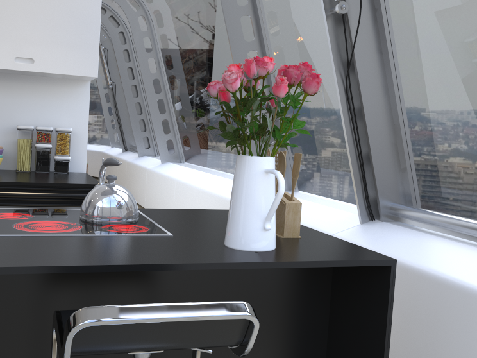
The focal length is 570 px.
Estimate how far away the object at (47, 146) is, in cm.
392.3
